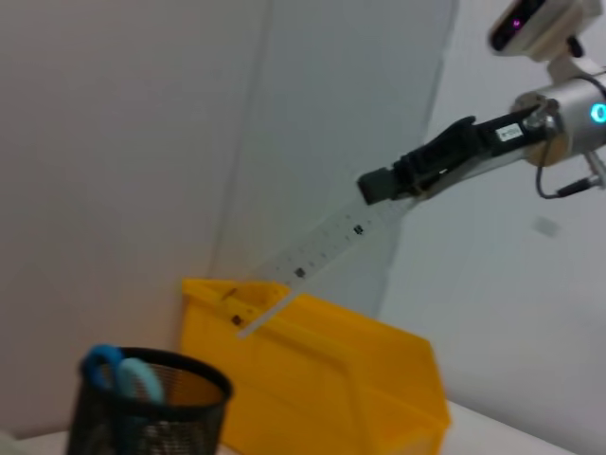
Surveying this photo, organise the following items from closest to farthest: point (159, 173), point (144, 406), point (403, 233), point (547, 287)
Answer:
point (144, 406) → point (159, 173) → point (547, 287) → point (403, 233)

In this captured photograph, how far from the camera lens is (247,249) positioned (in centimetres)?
57.8

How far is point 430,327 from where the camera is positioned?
84.0 centimetres

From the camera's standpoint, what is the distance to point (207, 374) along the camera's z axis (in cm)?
34.4

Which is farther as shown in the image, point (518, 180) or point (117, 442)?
point (518, 180)

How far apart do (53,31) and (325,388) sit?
302 millimetres

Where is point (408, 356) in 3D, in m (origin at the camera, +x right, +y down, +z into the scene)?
(0.100, 0.113, 0.517)

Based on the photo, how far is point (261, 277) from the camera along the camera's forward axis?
1.978 ft

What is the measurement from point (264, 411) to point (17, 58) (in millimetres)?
304

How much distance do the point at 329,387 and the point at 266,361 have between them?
0.059 metres

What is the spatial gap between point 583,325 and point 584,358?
0.042 m

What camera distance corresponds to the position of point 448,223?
2.750 ft

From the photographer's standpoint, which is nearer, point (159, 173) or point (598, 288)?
point (159, 173)

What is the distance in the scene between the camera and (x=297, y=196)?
63.0 centimetres

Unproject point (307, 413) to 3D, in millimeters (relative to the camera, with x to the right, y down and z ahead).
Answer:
(8, 137, 431)

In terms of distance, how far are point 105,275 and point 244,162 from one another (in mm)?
172

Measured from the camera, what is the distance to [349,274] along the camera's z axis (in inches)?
30.41

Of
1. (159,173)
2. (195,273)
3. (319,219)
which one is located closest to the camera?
(159,173)

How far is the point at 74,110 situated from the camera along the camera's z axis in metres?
0.392

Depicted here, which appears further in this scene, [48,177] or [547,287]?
[547,287]

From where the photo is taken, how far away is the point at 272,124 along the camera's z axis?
22.27 inches

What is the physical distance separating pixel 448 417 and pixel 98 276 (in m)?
0.313

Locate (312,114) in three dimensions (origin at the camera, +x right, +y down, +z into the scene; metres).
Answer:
(0.018, -0.125, 0.619)
